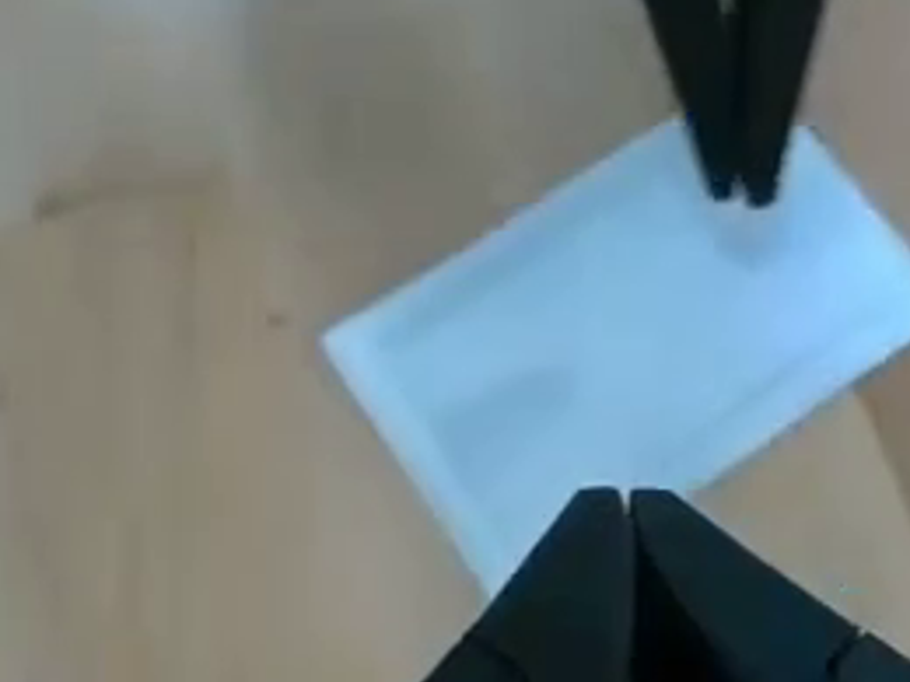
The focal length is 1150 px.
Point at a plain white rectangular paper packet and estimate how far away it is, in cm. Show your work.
Pixel: (621, 344)
Edges: (411, 474), (862, 192)
Span in pixels = √((862 - 411)² + (474 - 192)²) = 532 px
Real span ≈ 8.9 cm
Depth = focal length × real span / span in pixels = 1150 × 8.9 / 532 = 19.2 cm
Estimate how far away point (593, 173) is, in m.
0.194
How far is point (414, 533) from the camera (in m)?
0.180
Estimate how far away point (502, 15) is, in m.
0.201
